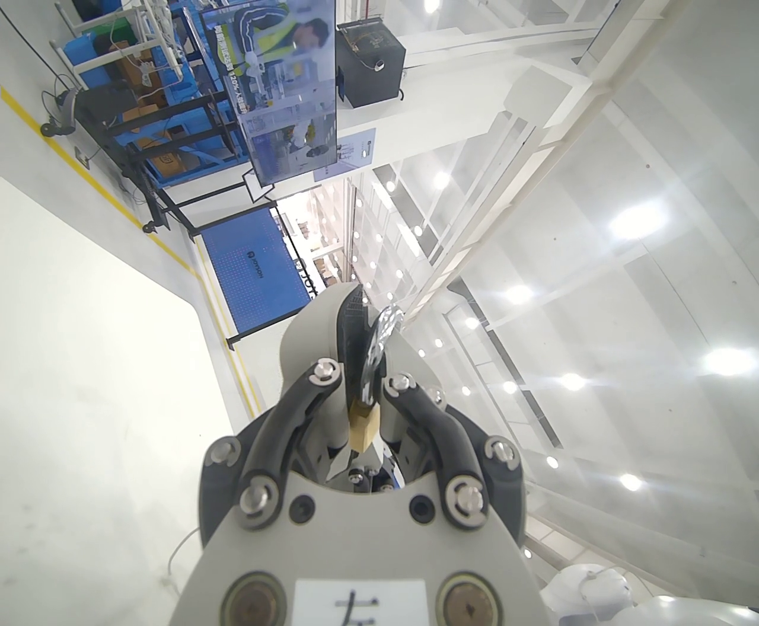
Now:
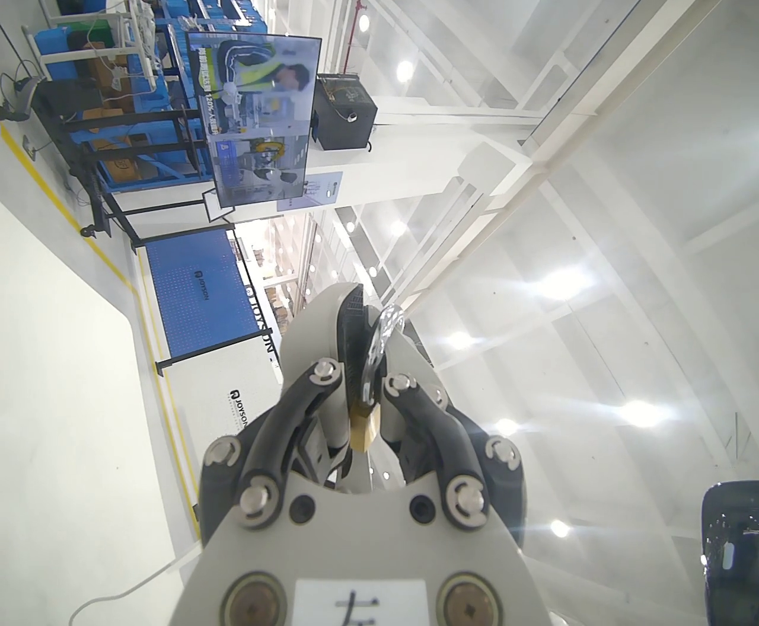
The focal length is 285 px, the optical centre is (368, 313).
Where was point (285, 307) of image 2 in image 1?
[334, 276]
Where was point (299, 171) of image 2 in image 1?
[331, 136]
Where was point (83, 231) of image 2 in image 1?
[145, 228]
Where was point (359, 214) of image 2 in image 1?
[398, 171]
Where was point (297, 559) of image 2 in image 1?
on the gripper
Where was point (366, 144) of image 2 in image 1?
[398, 93]
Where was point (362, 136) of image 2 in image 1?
[392, 84]
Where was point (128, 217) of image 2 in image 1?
[181, 209]
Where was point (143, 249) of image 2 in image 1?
[200, 237]
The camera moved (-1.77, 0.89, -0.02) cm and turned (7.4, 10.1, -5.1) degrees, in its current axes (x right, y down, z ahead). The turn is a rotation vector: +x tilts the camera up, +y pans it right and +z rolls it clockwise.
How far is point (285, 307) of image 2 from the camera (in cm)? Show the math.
Match in image 1: (334, 276)
Lens distortion: small
Corrected for the turn = (334, 276) rotated by (-7.4, -10.1, 5.1) degrees = (284, 307)
Disparity in x = 284 - 285 = -1 px, too small to triangulate
Depth: about 689.7 cm
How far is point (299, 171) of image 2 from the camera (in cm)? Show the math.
Match in image 1: (331, 136)
Lens distortion: small
Corrected for the turn = (331, 136) rotated by (-7.4, -10.1, 5.1) degrees = (297, 174)
Disparity in y = 174 - 171 = 3 px, too small to triangulate
Depth: about 202.9 cm
